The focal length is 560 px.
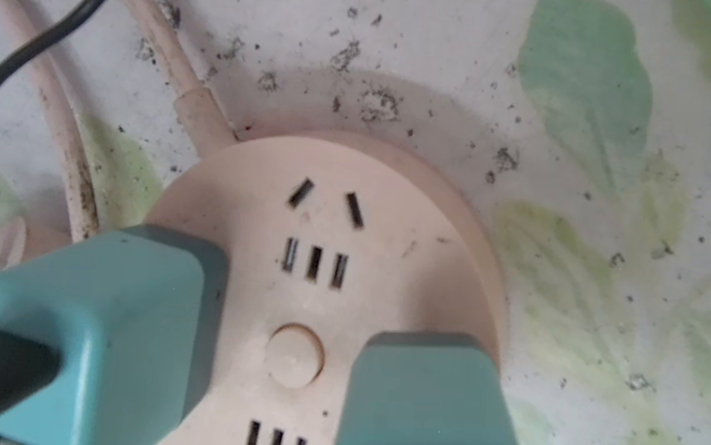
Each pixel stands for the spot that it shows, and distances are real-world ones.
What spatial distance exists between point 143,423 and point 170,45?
3.80 inches

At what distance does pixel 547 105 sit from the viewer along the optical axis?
140 mm

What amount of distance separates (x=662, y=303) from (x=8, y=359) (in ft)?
0.464

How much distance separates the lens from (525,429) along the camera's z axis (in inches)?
6.17

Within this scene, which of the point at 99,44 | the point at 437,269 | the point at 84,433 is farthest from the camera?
the point at 99,44

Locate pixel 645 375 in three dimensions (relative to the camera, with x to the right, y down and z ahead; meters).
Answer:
(0.079, 0.039, 0.144)

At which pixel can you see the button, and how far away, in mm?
[294,355], 140 mm

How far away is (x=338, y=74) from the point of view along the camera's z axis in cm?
15.6

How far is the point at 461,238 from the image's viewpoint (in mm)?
124

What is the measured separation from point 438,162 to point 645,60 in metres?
0.059

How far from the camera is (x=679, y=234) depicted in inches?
5.33

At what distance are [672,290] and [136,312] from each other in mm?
126

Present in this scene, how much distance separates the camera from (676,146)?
0.132 meters

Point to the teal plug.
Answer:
[419,407]

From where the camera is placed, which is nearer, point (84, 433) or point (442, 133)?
point (84, 433)

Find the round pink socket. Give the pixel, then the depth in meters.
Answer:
(332, 210), 0.133 meters

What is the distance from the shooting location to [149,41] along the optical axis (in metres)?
0.169

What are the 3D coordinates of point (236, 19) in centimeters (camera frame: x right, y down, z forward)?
(-3.3, -5.5, 16.2)

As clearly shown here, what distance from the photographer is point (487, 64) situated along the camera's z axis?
0.469 feet

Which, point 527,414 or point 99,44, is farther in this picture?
point 99,44
